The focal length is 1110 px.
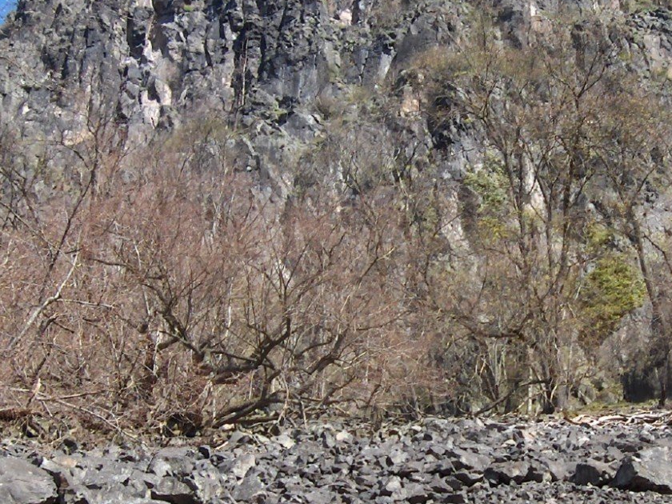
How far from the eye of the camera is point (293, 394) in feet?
44.4

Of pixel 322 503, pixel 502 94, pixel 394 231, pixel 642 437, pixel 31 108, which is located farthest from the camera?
pixel 502 94

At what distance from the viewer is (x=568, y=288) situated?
67.2 feet

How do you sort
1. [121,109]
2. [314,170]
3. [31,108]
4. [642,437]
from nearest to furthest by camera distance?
[642,437], [31,108], [314,170], [121,109]

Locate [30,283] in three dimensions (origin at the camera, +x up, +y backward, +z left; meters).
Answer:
(-0.29, -10.37, 2.65)

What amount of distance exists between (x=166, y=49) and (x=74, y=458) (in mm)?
54185

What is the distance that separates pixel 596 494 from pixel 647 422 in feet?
26.2

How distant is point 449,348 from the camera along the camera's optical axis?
21.8 meters

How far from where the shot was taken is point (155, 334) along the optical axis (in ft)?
40.3

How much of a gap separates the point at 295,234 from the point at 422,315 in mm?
3661

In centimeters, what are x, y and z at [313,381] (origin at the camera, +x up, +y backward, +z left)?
(-166, -1449, 27)

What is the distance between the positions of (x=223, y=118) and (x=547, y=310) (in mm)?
34479

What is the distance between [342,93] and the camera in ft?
181

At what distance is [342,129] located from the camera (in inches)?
1783

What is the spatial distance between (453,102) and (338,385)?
11772mm

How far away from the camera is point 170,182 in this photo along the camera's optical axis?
51.2 feet

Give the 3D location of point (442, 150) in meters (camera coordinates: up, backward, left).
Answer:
(3.91, -42.51, -4.07)

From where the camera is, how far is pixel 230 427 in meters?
12.2

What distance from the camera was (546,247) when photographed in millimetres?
22180

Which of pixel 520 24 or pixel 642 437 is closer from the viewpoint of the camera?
pixel 642 437

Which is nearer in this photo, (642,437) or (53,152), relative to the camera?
(642,437)

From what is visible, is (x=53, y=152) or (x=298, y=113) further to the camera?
(x=298, y=113)

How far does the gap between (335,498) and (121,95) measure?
52.2 m
